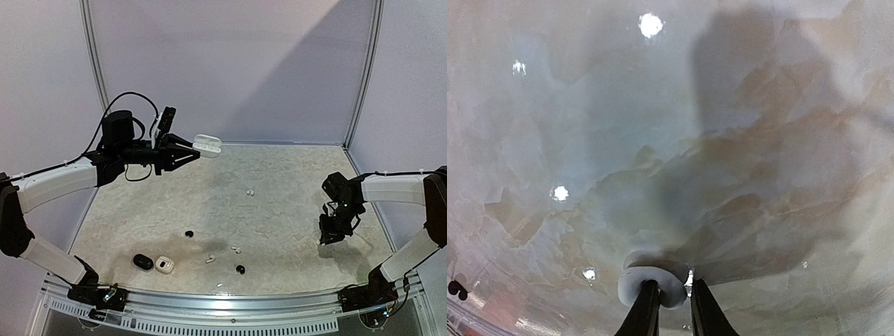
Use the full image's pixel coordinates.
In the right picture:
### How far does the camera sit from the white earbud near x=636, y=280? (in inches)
3.6

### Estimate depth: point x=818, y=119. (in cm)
6.0

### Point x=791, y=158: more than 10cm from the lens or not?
No.

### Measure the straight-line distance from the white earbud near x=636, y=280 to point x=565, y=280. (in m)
0.051

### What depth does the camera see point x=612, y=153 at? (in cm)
7.4

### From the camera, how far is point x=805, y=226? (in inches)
3.0

